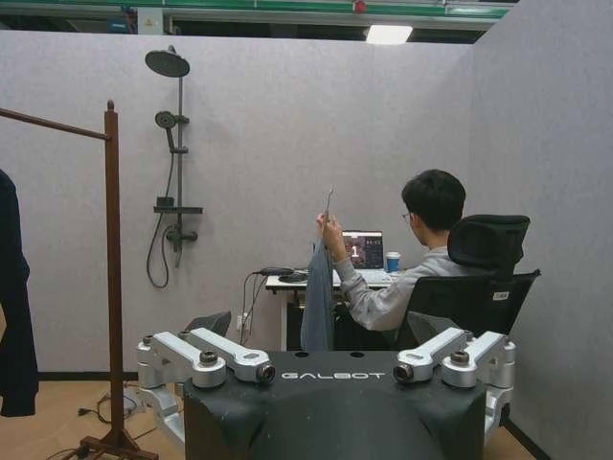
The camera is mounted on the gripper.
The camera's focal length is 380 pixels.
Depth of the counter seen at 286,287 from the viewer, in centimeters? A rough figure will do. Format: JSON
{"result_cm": 192}
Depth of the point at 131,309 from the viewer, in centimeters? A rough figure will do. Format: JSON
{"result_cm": 244}
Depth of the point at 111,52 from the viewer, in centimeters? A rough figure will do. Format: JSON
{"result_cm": 235}
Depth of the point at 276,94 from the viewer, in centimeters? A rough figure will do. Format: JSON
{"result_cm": 239}
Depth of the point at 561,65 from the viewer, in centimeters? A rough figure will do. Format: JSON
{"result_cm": 161}
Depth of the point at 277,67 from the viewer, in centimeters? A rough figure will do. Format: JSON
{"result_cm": 238}
